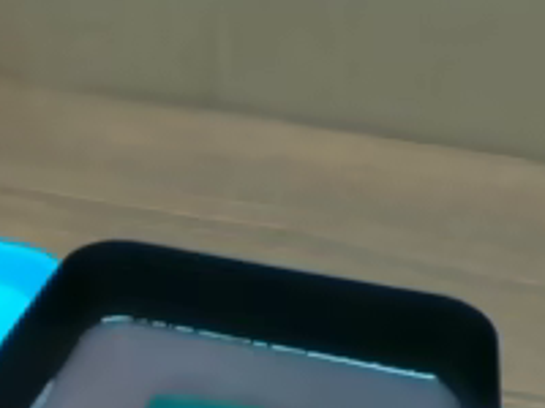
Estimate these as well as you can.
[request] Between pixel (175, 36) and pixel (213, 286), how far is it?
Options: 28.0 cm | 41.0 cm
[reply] 28.0 cm
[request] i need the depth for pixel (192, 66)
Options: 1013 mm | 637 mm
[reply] 637 mm
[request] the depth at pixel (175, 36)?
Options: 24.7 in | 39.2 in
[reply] 24.7 in
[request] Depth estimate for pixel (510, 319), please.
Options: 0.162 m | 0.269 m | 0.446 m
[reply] 0.446 m
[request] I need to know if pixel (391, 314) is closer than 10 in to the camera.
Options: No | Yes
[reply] No
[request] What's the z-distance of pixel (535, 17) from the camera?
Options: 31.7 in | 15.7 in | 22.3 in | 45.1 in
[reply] 22.3 in
